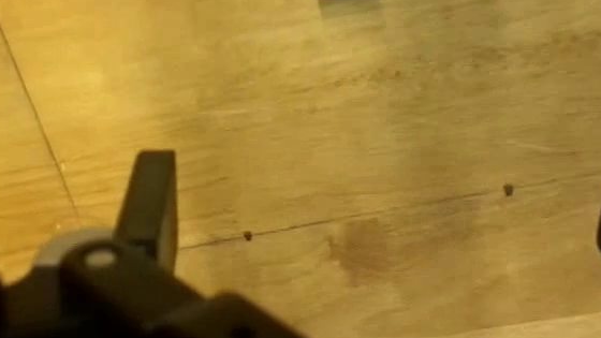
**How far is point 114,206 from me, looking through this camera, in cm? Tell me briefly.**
Around 43.1 centimeters.

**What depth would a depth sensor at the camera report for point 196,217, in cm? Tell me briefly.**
The depth is 43.2 centimeters.

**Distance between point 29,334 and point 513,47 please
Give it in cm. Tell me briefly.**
32.4 centimeters

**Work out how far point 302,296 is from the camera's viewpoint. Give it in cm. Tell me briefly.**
It's about 44.8 centimeters away.

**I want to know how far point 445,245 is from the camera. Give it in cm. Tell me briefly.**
Estimated at 43.2 centimeters.

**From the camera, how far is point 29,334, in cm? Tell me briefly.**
Point 29,334 sits about 10.8 centimeters away.

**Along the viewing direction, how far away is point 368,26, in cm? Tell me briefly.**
The camera is 38.7 centimeters from point 368,26.

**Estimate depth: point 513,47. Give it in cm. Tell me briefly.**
It's 38.9 centimeters away.

